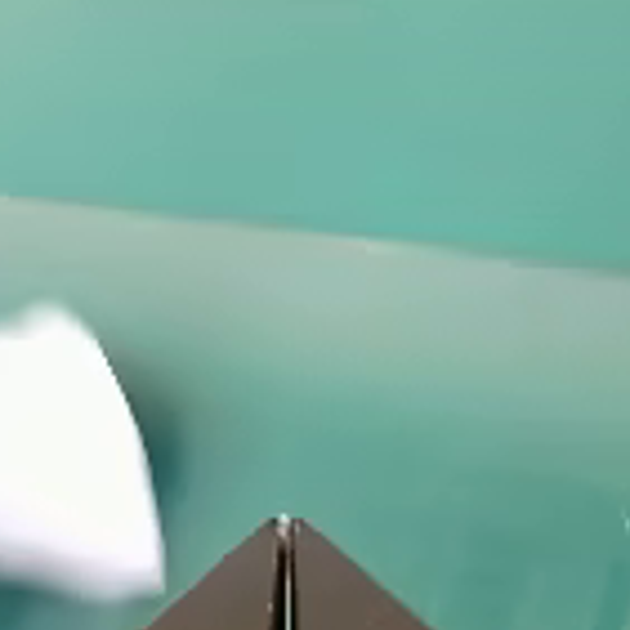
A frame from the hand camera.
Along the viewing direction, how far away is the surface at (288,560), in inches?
5.7
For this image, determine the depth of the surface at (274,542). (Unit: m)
0.154
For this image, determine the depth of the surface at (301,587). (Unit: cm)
14.0
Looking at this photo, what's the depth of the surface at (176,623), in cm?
12.2
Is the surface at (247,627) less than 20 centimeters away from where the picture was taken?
yes
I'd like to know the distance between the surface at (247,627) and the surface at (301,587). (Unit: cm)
1.9
